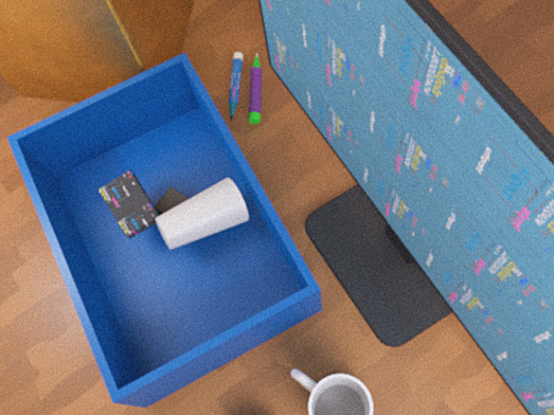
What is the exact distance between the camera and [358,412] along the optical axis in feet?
2.347

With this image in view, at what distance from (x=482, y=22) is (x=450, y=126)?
1.892 feet

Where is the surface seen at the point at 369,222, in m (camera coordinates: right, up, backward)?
(0.129, -0.021, -0.800)

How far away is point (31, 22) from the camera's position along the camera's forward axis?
74.9 centimetres

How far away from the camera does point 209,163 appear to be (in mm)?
865

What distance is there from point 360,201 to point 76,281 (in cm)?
38.8

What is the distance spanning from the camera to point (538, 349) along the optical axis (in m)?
0.504

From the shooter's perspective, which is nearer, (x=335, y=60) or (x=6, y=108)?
(x=335, y=60)

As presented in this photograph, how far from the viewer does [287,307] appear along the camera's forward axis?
658 millimetres

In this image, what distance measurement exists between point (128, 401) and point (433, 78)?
49.5 cm

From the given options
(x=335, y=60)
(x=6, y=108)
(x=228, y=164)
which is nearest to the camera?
(x=335, y=60)

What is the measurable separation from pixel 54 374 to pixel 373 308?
43.1 centimetres

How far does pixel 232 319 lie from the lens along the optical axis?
77.5 centimetres

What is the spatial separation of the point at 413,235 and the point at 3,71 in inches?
25.56

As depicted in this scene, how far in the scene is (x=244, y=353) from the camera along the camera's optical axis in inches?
29.79

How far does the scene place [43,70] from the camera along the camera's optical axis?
2.804 ft

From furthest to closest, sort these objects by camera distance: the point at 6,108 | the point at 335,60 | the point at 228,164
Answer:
the point at 6,108 → the point at 228,164 → the point at 335,60

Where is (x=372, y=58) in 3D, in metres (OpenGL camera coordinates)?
(0.082, 0.127, -0.492)

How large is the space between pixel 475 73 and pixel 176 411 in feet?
1.877

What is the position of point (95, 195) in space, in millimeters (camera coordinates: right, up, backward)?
(-267, 18, -863)

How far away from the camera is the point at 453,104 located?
1.336 ft
